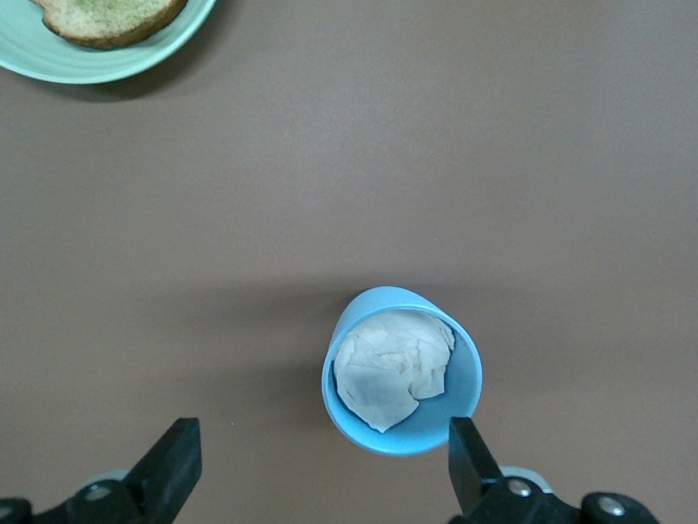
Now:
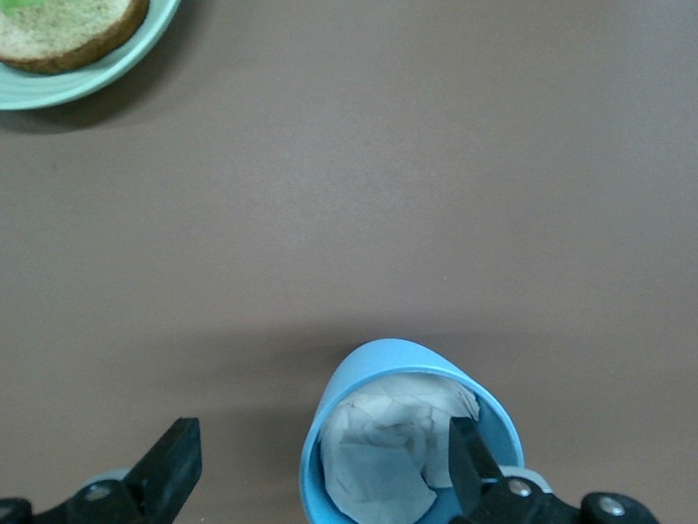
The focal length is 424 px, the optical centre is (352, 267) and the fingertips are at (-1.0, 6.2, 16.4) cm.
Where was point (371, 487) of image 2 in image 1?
[370, 396]
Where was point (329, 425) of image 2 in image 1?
[340, 349]
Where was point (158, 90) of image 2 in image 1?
[198, 67]
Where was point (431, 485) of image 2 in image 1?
[415, 397]
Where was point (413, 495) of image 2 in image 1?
[402, 402]
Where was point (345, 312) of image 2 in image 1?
[351, 264]
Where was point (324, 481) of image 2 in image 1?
[337, 389]
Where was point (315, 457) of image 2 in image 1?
[331, 371]
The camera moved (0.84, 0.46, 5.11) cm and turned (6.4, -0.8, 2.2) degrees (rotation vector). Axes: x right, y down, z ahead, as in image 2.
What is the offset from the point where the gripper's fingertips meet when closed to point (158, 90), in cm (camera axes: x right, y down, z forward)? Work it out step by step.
Same point in image 1: (198, 67)
Lens distortion: small
Without the rotation = (198, 67) rotated by (-6.4, 0.8, -2.2) degrees = (205, 129)
Parallax in x = 205 - 158 = 47 px
Pixels from centre = 205 - 352 = -147 px
Depth = (focal length * move right - pixels from centre * move ahead) / parallax = (424 * 0.84 - (-147) * 5.11) / 47 = (356.16 - (-751.17)) / 47 = 1107.33 / 47 = 23.6 cm
Right of the camera ~ -10.9 cm
Down from the camera ~ -10.0 cm
Offset = (right, down, depth) - fingertips = (-10.9, -10.0, 23.6) - (-1.0, 6.2, 16.4) = (-9.9, -16.2, 7.2) cm
Is that point where the fingertips would close? no
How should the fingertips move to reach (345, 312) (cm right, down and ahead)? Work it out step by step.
Same point in image 1: (351, 264)
Lens distortion: small
Without the rotation = (351, 264) rotated by (-6.4, 0.8, -2.2) degrees = (358, 311)
Parallax in x = 358 - 345 = 13 px
Pixels from centre = 358 - 352 = 6 px
Depth = (focal length * move right - pixels from centre * move ahead) / parallax = (424 * 0.84 - 6 * 5.11) / 13 = (356.16 - 30.66) / 13 = 325.5 / 13 = 25.0 cm
Right of the camera = (x - centre x) * depth / focal length = (345 - 352) * 25.0 / 424 = -0.4 cm
Down from the camera = (y - centre y) * depth / focal length = (312 - 267) * 25.0 / 424 = 2.7 cm
Offset = (right, down, depth) - fingertips = (-0.4, 2.7, 25.0) - (-1.0, 6.2, 16.4) = (0.6, -3.5, 8.6) cm
Is that point where the fingertips would close? no
